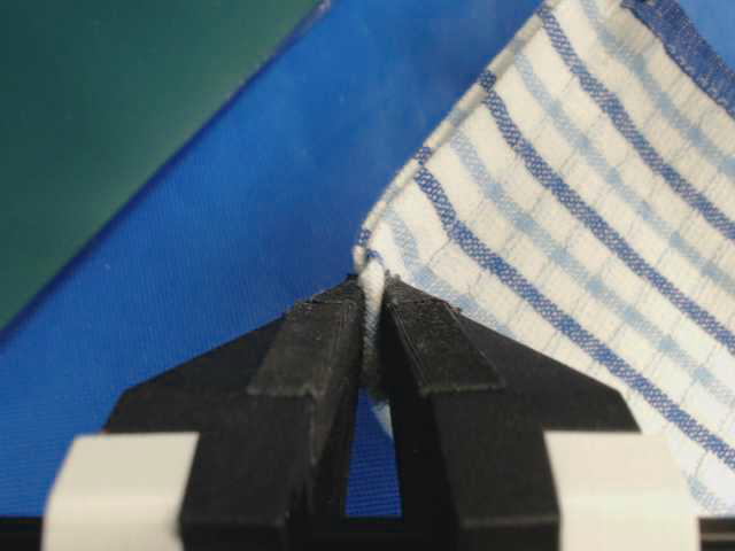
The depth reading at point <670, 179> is 231 mm.
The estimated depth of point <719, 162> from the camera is 233 mm.
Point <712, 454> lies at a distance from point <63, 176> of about 218 mm.
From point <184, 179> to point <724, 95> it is 178 mm.
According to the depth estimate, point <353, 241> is 235 mm from the camera.
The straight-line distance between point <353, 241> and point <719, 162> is 120 mm.
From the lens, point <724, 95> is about 234 mm away.
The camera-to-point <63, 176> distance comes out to 244 mm.
